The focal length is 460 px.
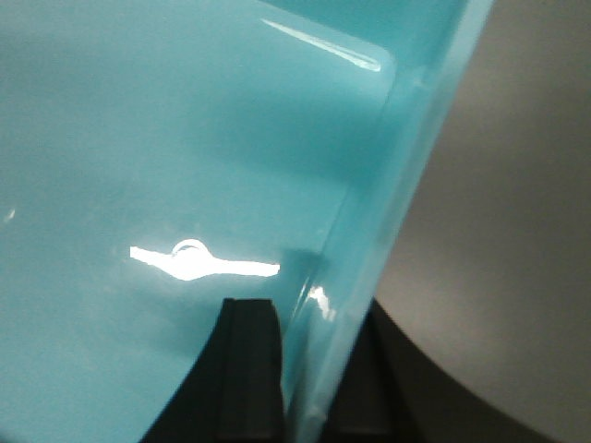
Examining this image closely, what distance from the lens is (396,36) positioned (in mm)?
171

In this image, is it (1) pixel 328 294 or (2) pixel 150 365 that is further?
(2) pixel 150 365

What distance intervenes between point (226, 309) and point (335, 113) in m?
0.085

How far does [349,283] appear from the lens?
101 mm

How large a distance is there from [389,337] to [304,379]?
0.018 m

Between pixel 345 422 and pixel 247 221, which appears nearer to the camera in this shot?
pixel 345 422

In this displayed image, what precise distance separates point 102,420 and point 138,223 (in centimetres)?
7.2

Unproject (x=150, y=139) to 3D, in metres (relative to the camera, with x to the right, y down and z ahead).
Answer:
(-0.050, -0.024, 0.158)

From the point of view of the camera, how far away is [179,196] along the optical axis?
6.18 inches

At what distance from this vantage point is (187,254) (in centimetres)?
15.6

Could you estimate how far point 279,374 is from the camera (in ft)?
0.265

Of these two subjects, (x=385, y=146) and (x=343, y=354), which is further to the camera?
(x=385, y=146)

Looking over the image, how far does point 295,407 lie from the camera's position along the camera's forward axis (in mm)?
83

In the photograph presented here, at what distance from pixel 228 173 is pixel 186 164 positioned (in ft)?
0.048

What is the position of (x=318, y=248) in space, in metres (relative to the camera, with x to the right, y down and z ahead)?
(0.008, 0.015, 0.167)

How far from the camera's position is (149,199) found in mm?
157

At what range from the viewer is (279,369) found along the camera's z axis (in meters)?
0.082
